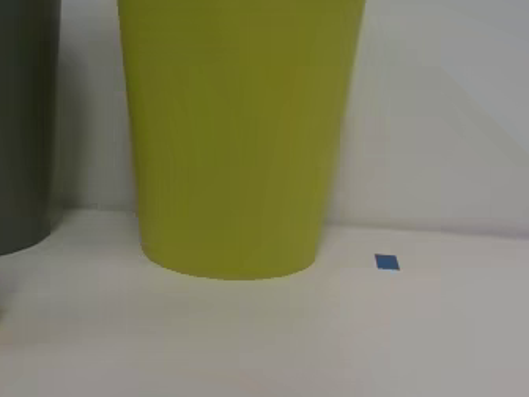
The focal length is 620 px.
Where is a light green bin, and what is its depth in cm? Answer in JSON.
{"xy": [236, 104], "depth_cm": 43.4}
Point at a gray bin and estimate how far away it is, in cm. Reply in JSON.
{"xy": [8, 32], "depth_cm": 45.7}
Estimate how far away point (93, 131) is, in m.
0.646
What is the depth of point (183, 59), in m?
0.429
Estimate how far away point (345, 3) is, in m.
0.426
